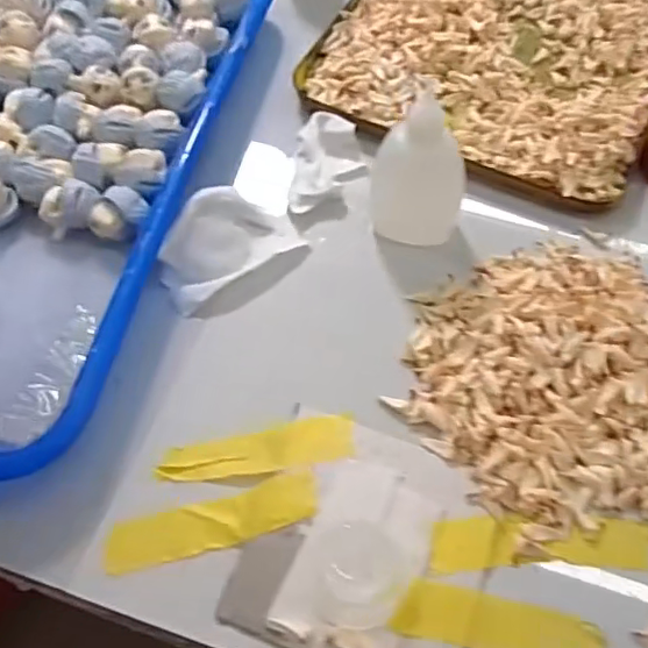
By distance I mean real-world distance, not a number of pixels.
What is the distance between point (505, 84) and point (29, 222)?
0.896 feet

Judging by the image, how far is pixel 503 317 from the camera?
0.972 ft

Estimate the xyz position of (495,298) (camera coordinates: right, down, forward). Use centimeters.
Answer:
(8.1, -1.2, 29.9)

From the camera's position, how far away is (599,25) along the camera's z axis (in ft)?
1.30

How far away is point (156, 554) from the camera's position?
270 millimetres

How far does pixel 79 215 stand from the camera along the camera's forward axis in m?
0.32

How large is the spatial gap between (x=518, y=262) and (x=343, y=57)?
166 mm

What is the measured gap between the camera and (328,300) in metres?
0.33

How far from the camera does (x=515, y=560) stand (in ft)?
0.84

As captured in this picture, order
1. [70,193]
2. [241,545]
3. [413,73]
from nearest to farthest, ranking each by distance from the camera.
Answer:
[241,545]
[70,193]
[413,73]

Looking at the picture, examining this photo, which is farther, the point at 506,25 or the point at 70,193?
the point at 506,25

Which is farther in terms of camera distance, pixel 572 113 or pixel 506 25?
pixel 506 25

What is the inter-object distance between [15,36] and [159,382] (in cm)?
22.3

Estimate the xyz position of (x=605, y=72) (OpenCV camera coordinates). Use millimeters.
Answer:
(177, -158, 388)

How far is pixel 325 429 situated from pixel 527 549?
0.10m

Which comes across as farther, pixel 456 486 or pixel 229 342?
pixel 229 342

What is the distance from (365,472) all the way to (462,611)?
2.54 inches

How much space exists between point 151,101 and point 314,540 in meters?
0.24

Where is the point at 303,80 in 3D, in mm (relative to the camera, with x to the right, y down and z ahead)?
(-11, -145, 385)

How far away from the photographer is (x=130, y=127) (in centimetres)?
34.0

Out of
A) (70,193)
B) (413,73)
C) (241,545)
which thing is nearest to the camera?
(241,545)

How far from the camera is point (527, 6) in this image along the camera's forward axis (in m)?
0.41

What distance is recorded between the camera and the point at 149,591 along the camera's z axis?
26.4 centimetres
